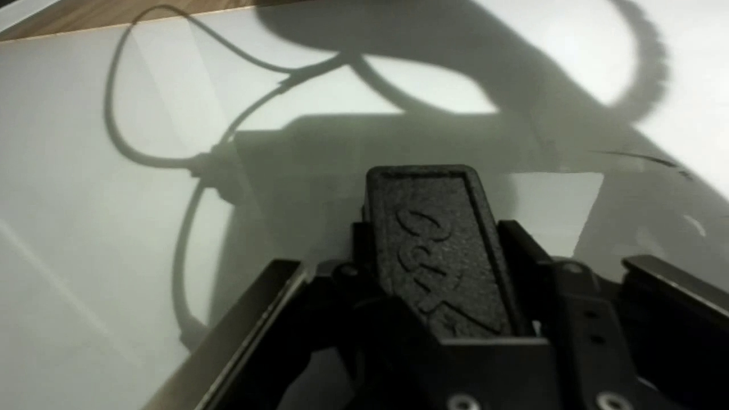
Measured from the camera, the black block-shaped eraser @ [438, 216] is 0.16m away.
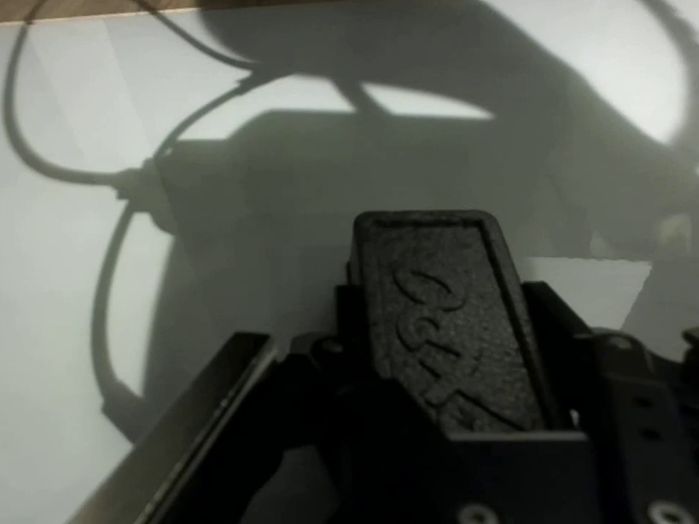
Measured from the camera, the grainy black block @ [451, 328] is 0.15m away.
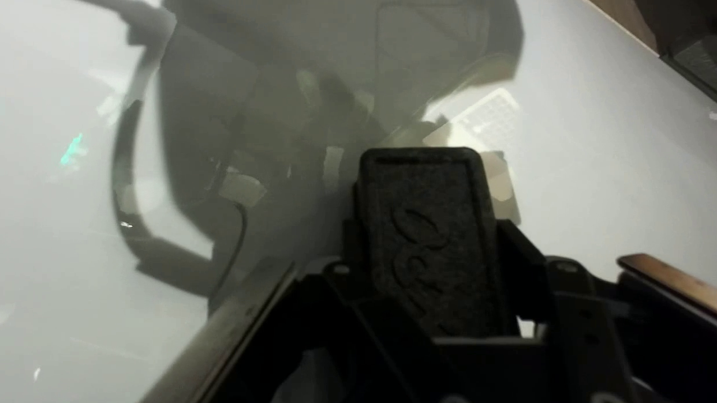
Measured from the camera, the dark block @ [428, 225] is 0.15m away.
